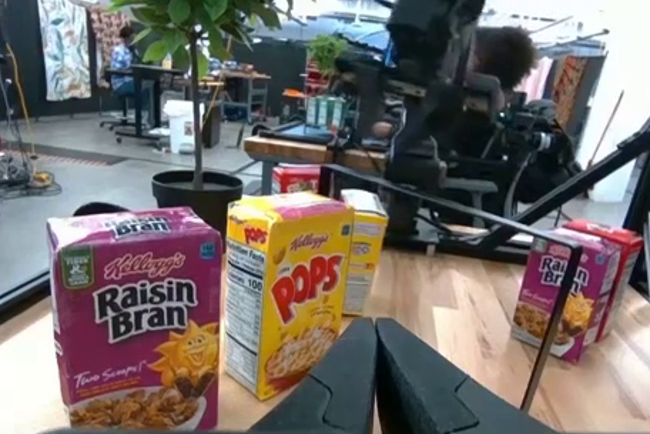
Prompt: How far must the arm move sideways so the gripper is aligned with the pink box @ (136, 260) in cm?
Response: left 10.4 cm

Prompt: How far am I from the yellow cereal box @ (287, 229), measured at the fingertips in cm?
Response: 17.4 cm

Prompt: the depth at the pink box @ (136, 260) in cm?
Response: 21.4 cm

